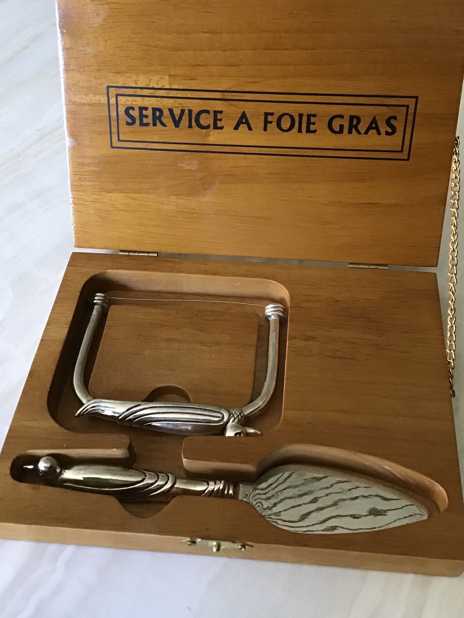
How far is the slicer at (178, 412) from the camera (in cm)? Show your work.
Edges: (75, 362), (277, 372)
Real span ≈ 11.7 cm
Apparent span = √((277 − 75)² + (372 − 362)²) = 202 px
Focal length ≈ 680 px
Distance from the camera = focal length × real span / apparent span = 680 × 11.7 / 202 = 39.4 cm
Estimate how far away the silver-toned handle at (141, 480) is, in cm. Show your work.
Edges: (24, 467), (234, 496)
Real span ≈ 10.8 cm
Apparent span = √((234 − 24)² + (496 − 467)²) = 212 px
Distance from the camera = focal length × real span / apparent span = 680 × 10.8 / 212 = 34.6 cm
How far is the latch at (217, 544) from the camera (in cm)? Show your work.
Edges: (182, 541), (252, 547)
Real span ≈ 3.3 cm
Apparent span = √((252 − 182)² + (547 − 541)²) = 70 px
Distance from the camera = focal length × real span / apparent span = 680 × 3.3 / 70 = 32.1 cm
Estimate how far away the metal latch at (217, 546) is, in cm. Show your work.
Edges: (182, 541), (251, 547)
Real span ≈ 3.2 cm
Apparent span = √((251 − 182)² + (547 − 541)²) = 69 px
Distance from the camera = focal length × real span / apparent span = 680 × 3.2 / 69 = 31.5 cm
